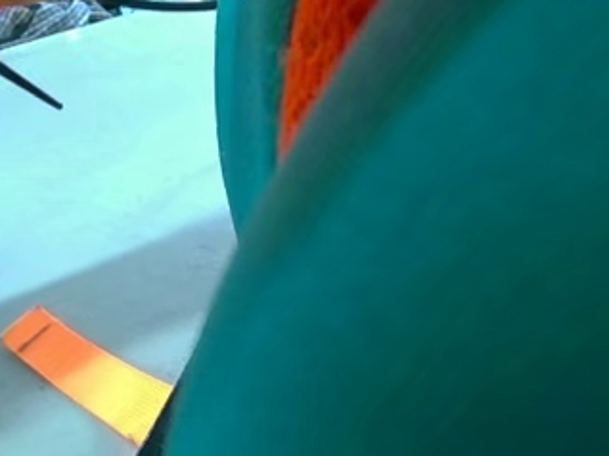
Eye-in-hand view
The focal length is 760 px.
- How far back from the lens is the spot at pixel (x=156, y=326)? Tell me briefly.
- 36.7 centimeters, roughly.
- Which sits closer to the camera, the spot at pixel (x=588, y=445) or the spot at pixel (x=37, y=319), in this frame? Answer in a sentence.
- The closer one is the spot at pixel (x=588, y=445).
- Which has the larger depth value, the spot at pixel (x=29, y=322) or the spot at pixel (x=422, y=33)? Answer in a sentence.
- That would be the spot at pixel (x=29, y=322).
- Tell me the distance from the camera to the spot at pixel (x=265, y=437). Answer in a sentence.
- I'd estimate 5.4 centimeters.
